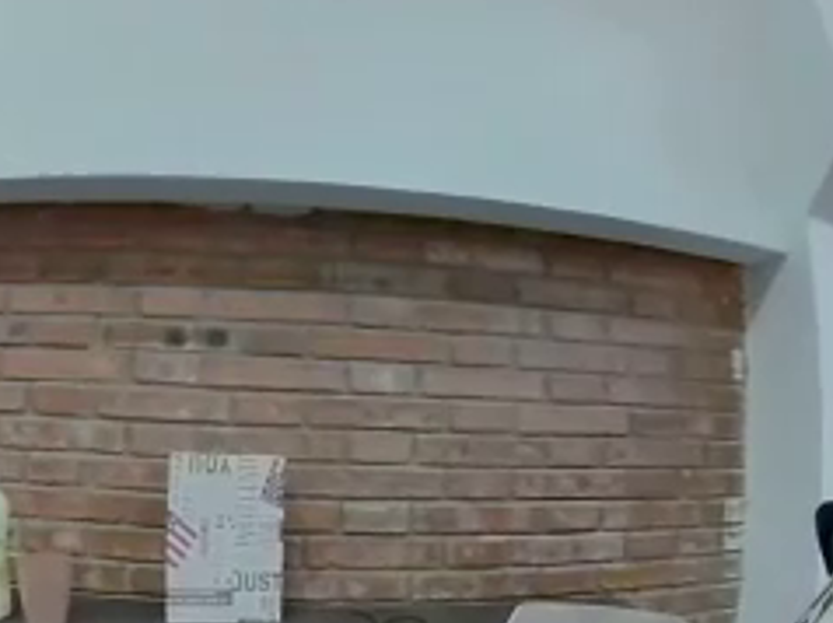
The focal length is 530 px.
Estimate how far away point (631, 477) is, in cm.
95.8
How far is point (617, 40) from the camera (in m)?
0.873
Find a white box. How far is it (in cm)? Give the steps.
Location: (222, 509)
Opposite edges: (170, 537), (281, 539)
Span in the image = sqrt((281 - 170)^2 + (539 - 537)^2) = 111 px
Real span ≈ 16.9 cm
Depth = focal length * real span / span in the image = 530 * 16.9 / 111 = 80.7 cm
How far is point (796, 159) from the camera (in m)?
0.837
